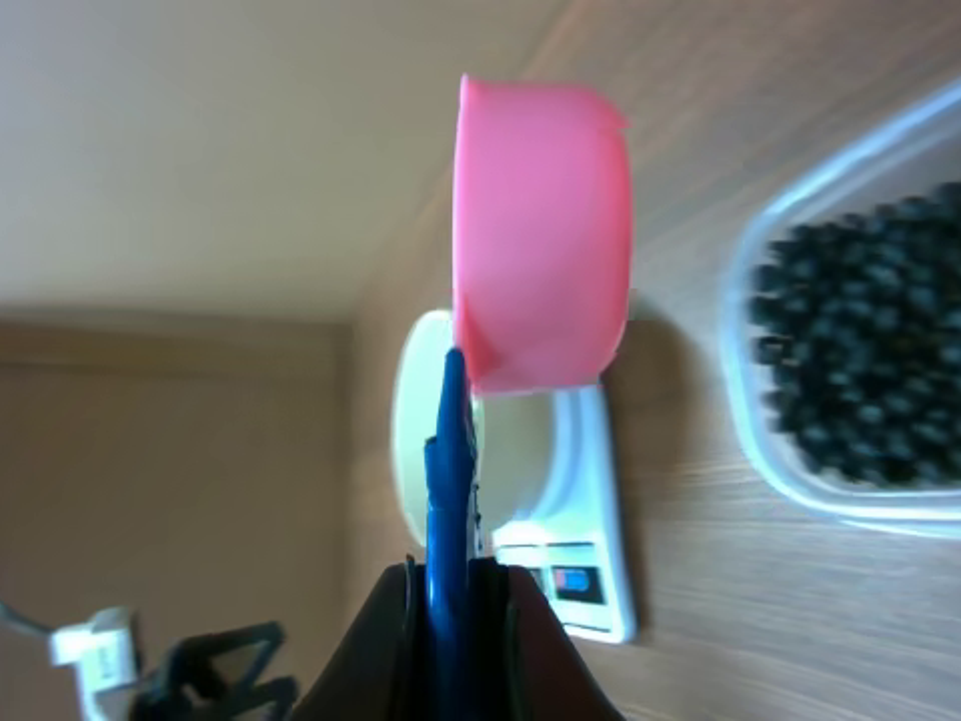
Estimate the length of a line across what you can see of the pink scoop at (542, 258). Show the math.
True span ≈ 6.2 cm
Opposite edges: (542, 85), (542, 389)
Span in the image = 389 - 85 = 304 px
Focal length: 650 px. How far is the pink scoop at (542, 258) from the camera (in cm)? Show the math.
Depth = focal length * true span / span in the image = 650 * 6.2 / 304 = 13.3 cm
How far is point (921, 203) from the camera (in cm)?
20.4
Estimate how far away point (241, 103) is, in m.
0.617
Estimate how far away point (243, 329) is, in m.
1.190
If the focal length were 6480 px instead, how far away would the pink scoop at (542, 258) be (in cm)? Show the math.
Depth = focal length * true span / span in the image = 6480 * 6.2 / 304 = 132.2 cm
